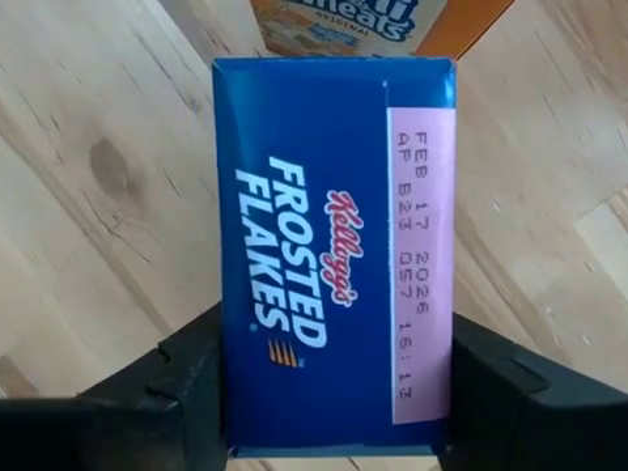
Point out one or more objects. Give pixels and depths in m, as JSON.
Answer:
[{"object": "blue cereal box", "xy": [313, 249], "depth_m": 0.073}]

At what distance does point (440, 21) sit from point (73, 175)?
17.2cm

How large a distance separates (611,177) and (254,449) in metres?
0.197

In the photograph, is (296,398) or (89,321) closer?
(296,398)

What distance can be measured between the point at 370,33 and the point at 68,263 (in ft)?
0.557

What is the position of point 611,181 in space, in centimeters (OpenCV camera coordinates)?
(13.2, -2.4, 19.6)

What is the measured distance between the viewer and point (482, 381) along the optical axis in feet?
0.227

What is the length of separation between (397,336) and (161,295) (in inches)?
6.00

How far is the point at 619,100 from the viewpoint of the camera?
0.636 ft

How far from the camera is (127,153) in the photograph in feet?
0.640

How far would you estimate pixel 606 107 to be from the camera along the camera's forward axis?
19.4cm

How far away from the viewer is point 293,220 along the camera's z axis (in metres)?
0.072

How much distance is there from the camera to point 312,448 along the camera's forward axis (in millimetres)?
77

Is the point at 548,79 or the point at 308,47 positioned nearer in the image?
the point at 308,47

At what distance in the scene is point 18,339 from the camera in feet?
0.658

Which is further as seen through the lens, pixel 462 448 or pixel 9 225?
pixel 9 225

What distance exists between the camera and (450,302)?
77 millimetres

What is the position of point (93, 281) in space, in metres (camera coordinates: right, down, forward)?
(-0.107, 0.023, 0.199)
